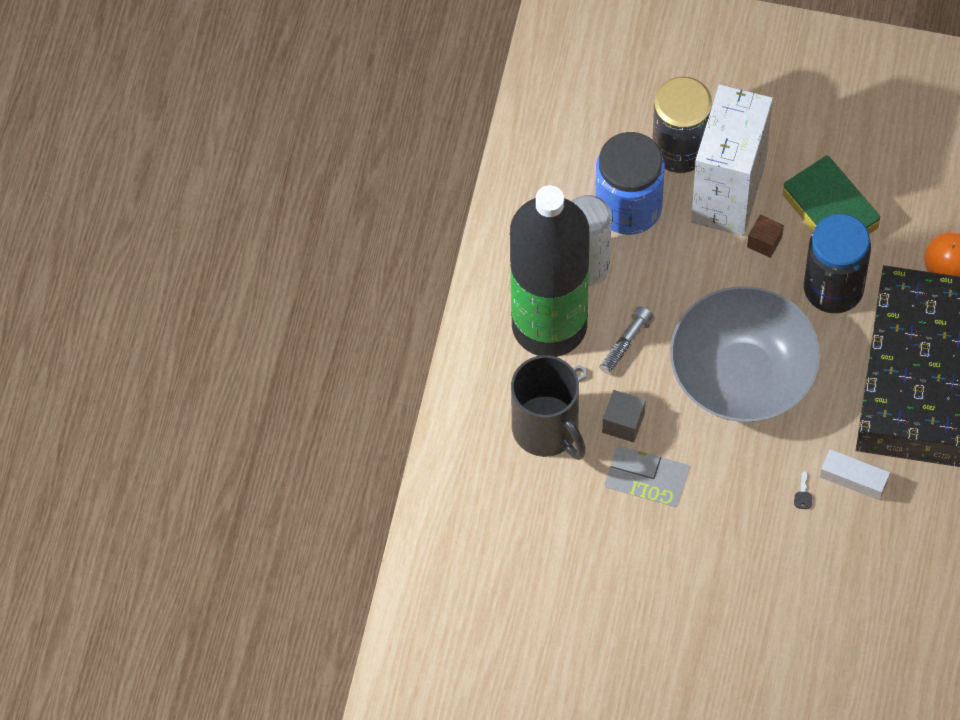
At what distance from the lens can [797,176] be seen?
14.680ft

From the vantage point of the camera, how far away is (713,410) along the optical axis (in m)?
4.35

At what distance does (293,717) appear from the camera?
16.643ft

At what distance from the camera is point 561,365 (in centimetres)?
429.7

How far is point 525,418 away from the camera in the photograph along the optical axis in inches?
168.49

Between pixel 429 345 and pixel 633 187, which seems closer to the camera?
pixel 633 187

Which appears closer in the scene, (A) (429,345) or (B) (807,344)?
(B) (807,344)

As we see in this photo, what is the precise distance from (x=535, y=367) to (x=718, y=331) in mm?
237

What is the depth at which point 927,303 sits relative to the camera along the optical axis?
436.9 cm

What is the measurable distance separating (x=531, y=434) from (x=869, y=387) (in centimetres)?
38.4

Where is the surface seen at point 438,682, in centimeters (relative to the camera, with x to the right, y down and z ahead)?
(-4.6, 35.6, 424.5)

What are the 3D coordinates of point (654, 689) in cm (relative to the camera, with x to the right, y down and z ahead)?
(19.2, 36.3, 423.7)

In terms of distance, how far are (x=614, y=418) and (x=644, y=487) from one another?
85 mm

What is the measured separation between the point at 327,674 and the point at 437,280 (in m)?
0.60

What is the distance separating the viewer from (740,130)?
4.36 meters

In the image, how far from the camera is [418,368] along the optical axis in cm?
528.6
